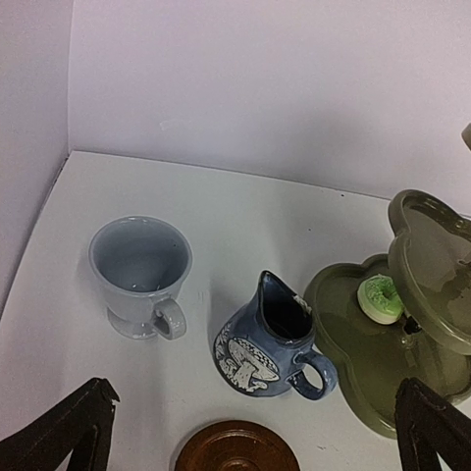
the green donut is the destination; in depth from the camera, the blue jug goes farther
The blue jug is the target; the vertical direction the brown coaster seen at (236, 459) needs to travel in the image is up.
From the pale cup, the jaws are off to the right as seen in the photo.
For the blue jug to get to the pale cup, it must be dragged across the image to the left.
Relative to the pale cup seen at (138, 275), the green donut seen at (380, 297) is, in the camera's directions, 27.1 centimeters to the right, 4.1 centimeters down and 8.5 centimeters forward.
